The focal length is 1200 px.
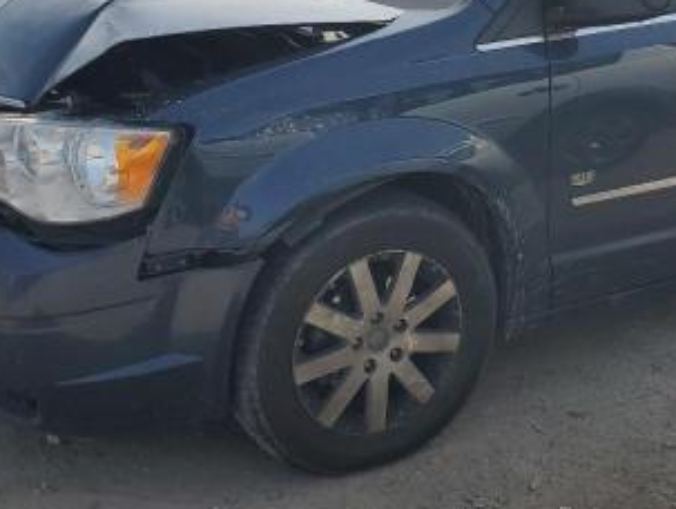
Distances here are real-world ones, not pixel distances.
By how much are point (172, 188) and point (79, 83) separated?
1.14 ft

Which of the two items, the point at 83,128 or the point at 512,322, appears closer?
the point at 83,128

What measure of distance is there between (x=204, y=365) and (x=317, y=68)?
773 millimetres

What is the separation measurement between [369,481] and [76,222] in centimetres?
105

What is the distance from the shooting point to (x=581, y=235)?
11.4 feet

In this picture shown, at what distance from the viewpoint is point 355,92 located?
301cm

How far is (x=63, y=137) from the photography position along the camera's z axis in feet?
9.40

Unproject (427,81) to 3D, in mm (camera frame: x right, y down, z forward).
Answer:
(230, -449, 3104)

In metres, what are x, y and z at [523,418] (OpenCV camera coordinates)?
(0.56, 0.49, 3.62)

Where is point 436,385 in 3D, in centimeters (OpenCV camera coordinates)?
(27, 36, 331)

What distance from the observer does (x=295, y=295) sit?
300cm

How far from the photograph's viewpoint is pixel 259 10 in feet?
10.0

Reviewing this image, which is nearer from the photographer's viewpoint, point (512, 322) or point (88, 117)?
point (88, 117)

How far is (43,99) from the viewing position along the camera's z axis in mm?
2952

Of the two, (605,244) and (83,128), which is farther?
(605,244)

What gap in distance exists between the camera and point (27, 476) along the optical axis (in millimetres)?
3327

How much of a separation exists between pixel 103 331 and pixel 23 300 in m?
0.19

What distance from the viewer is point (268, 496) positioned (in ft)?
10.5

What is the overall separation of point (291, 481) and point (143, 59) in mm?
1179

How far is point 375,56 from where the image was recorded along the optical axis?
3055 mm

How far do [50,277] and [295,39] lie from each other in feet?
2.67
